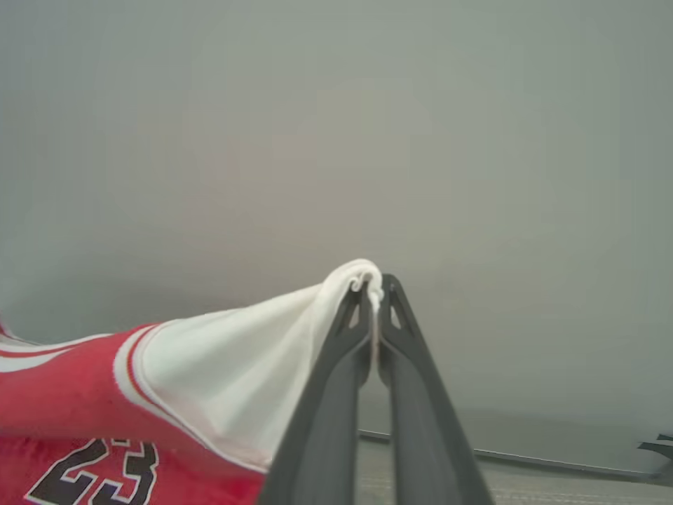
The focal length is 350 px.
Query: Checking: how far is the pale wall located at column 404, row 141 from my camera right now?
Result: 23.8 cm
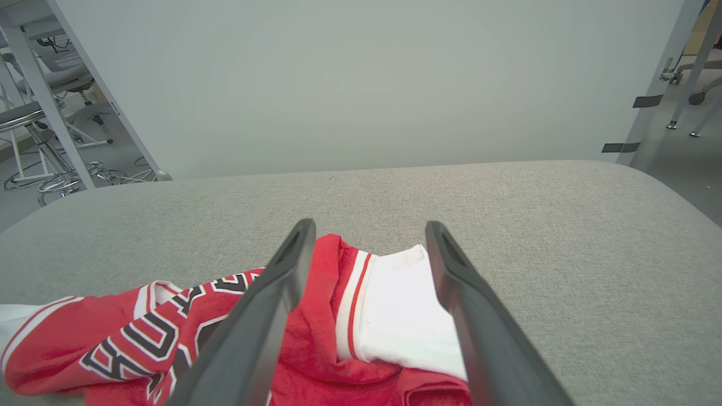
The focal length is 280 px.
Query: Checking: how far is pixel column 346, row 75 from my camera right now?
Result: 55.8 cm
